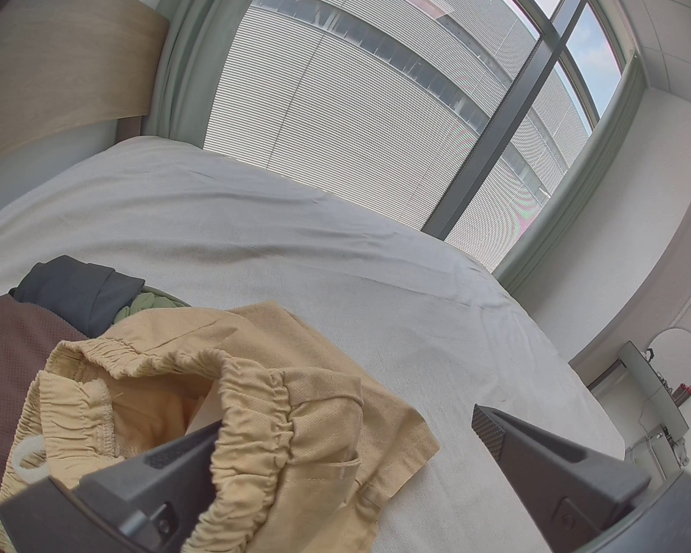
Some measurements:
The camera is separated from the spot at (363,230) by 762 millimeters.
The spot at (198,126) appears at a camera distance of 752 millimeters.
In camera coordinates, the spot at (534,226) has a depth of 1394 millimeters.
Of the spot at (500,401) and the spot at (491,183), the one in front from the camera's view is the spot at (500,401).
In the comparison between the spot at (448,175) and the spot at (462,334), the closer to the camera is the spot at (462,334).
